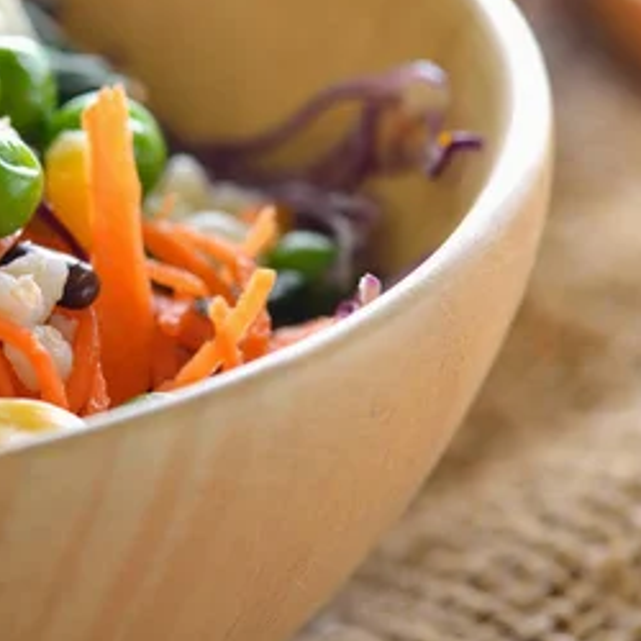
Would you mind estimating how wide the green pea at pixel <139, 137> is?
=> 0.3 inches
